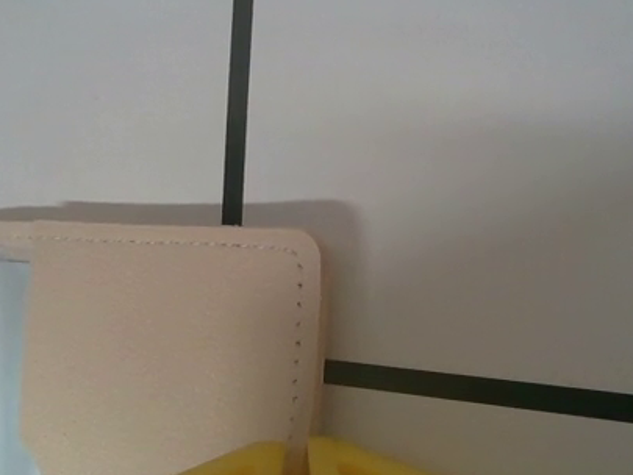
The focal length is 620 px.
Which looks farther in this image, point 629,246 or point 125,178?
point 125,178

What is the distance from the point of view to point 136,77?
0.115m

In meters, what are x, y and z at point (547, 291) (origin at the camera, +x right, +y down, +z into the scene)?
(0.034, 0.008, 0.091)

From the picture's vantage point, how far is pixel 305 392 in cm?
9.7

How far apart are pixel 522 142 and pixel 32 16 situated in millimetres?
99

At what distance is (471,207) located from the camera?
0.095 metres

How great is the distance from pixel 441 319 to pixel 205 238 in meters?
0.041

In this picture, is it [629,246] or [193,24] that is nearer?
[629,246]

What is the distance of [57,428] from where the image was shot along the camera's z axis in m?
0.109

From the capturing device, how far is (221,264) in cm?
10.2

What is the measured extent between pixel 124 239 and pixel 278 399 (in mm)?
39

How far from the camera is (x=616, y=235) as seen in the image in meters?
0.089

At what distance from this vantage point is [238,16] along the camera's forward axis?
0.108 m

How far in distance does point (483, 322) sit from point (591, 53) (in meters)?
0.042

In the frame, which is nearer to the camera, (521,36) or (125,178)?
(521,36)

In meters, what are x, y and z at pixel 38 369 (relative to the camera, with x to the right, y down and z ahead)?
(-0.052, 0.024, 0.111)

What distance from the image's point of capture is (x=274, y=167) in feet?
0.346

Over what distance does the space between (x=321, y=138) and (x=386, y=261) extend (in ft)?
0.076

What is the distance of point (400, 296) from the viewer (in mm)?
98

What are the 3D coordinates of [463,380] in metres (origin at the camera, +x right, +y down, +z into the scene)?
(0.022, 0.022, 0.095)
